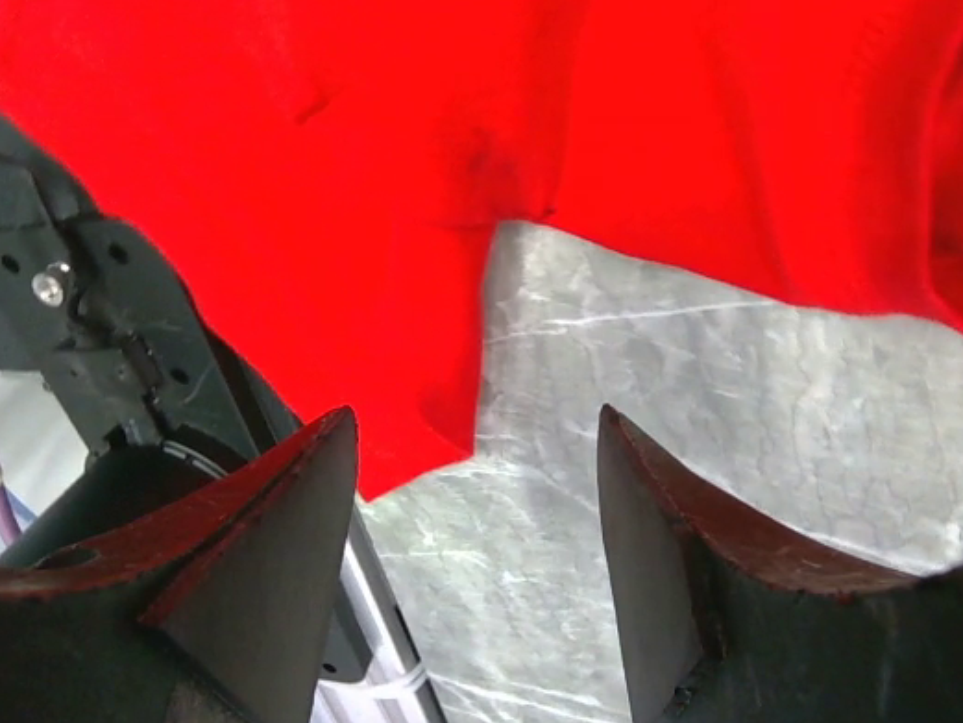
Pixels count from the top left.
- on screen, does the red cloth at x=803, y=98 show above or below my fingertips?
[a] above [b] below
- [a]
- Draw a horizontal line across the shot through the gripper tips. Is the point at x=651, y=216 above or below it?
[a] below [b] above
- [b]
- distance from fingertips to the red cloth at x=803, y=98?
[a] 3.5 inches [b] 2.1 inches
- [a]
